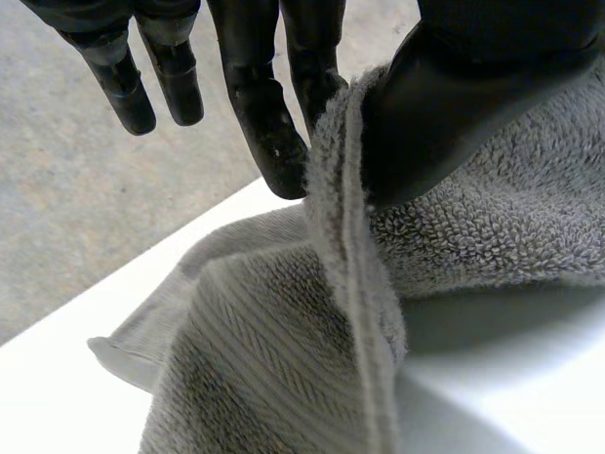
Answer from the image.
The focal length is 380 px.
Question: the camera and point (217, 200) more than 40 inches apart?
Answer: no

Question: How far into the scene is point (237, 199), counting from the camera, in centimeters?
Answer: The depth is 63.2 centimeters.

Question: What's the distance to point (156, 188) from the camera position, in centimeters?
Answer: It's 61.0 centimeters away.

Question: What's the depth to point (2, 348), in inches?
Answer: Close to 20.9 inches.

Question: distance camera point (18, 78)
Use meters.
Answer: The depth is 0.510 meters.

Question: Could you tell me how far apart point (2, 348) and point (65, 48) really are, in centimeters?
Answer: About 43.1 centimeters, straight-line.

